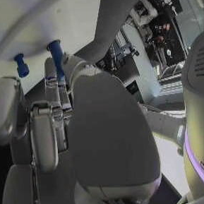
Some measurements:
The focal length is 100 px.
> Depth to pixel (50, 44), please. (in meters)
0.103 m
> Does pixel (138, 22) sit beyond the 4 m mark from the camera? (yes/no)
No
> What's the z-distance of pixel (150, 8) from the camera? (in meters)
1.583 m
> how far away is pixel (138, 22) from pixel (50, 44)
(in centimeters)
269.2 cm
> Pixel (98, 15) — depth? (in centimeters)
13.8 cm
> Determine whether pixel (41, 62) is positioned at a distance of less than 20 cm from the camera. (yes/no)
Yes
